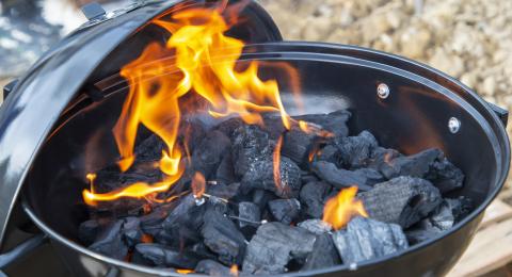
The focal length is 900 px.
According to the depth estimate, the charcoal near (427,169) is 87.3 centimeters from the camera.
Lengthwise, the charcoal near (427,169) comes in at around 8.0 centimeters.
